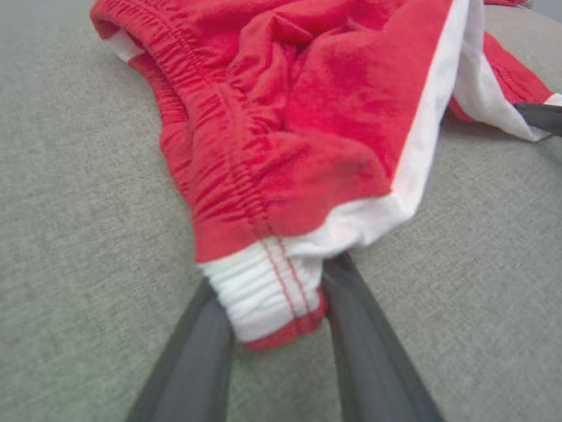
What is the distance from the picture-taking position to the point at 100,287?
103mm

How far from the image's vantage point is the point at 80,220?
115 millimetres

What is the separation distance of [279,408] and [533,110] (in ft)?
0.666

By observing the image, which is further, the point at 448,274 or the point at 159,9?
the point at 159,9

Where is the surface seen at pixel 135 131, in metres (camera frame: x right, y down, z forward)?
(-0.066, -0.036, 0.143)

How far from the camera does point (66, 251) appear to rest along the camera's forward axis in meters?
0.108

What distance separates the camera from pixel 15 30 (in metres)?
0.197

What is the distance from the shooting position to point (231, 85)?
0.133m

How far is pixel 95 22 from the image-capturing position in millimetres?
157

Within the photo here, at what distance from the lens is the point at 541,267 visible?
13.1 cm

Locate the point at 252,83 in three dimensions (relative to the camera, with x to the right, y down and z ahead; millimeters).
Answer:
(-12, -54, 132)

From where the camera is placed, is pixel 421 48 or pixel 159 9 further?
pixel 159 9

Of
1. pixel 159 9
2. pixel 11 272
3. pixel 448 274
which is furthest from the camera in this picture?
pixel 159 9

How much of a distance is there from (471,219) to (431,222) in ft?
0.071

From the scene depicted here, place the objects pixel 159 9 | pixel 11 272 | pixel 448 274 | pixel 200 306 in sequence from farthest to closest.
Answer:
1. pixel 159 9
2. pixel 448 274
3. pixel 11 272
4. pixel 200 306

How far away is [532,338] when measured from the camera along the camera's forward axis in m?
0.112

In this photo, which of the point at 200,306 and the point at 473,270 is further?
the point at 473,270

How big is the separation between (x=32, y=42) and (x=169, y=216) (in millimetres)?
164

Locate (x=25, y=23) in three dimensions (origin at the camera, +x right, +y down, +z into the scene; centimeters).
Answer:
(-17.3, -12.7, 20.5)

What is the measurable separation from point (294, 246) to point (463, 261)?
0.294ft

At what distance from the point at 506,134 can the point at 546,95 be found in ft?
0.145

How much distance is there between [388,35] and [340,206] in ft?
0.233

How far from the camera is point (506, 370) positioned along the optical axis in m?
0.105
